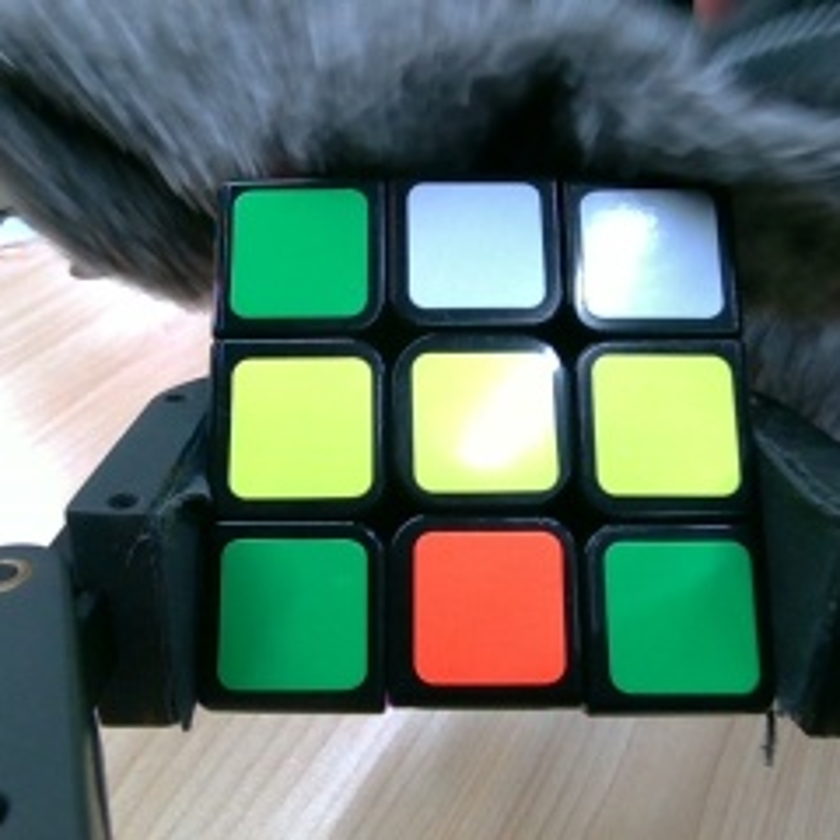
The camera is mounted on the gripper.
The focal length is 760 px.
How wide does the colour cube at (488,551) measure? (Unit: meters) Approx. 0.060 m
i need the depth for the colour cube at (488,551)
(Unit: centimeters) Approx. 8.2 cm
